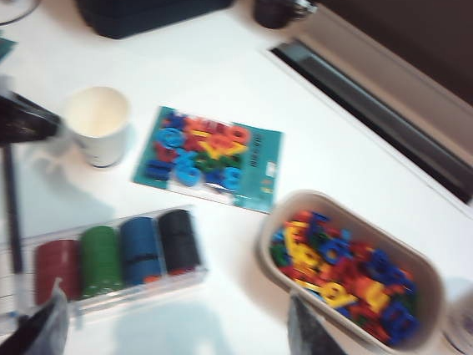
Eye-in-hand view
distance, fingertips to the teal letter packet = 39.0 centimeters
